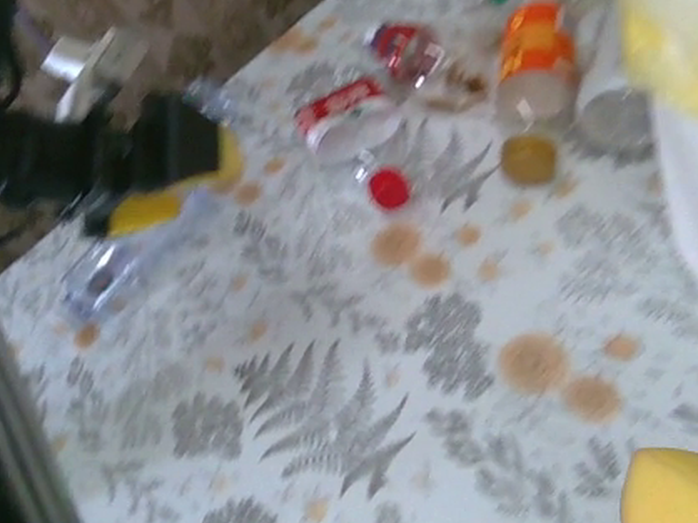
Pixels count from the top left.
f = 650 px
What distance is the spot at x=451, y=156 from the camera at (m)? 0.562 metres
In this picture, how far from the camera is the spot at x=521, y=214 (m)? 0.501 metres
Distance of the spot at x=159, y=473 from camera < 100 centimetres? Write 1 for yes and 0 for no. 1
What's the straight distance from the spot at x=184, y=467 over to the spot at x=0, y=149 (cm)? 25.9 centimetres
